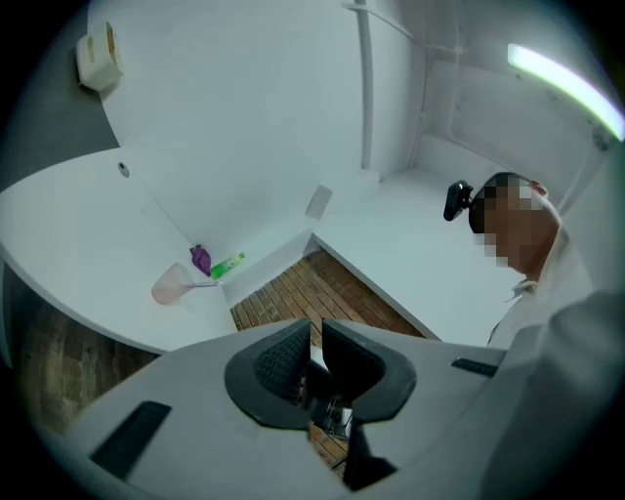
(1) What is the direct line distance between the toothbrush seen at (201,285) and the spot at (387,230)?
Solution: 95.2 centimeters
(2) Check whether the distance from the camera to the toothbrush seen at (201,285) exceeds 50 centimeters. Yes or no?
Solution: No
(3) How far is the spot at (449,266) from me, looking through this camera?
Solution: 64.8 centimeters
